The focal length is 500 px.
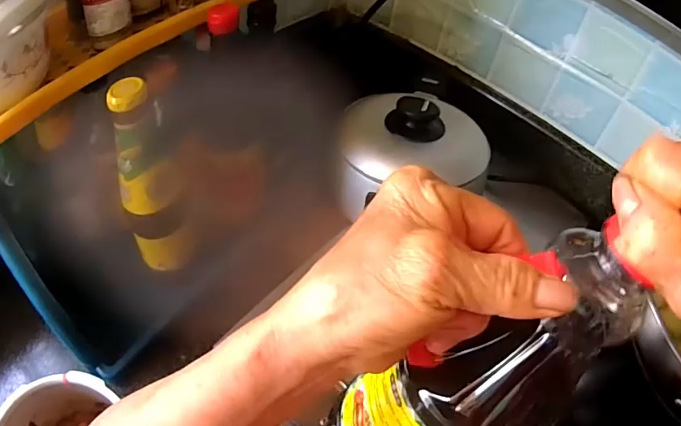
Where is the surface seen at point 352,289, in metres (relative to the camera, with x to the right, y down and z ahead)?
(0.004, 0.027, 0.174)

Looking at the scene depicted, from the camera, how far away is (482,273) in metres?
0.169

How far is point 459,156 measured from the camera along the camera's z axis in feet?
1.965

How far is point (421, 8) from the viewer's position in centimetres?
76.9

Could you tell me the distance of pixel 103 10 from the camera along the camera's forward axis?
15.99 inches

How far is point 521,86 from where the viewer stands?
71.4 centimetres

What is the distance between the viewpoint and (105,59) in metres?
0.390

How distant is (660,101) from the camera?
0.563 metres

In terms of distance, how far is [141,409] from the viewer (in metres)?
0.210

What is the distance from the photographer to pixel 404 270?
168 millimetres
